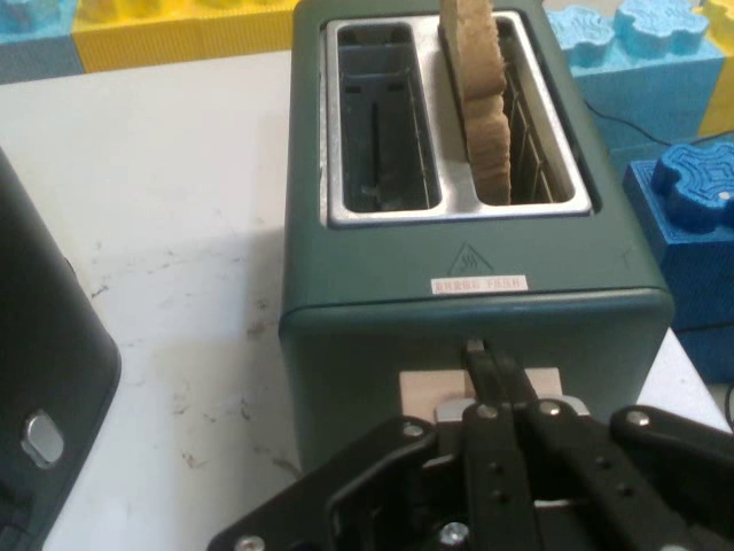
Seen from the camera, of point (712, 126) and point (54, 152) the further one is point (712, 126).
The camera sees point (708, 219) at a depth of 78.6 centimeters.
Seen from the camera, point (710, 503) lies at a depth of 13.0 centimeters.
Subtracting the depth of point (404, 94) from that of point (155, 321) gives 7.1 centimeters.
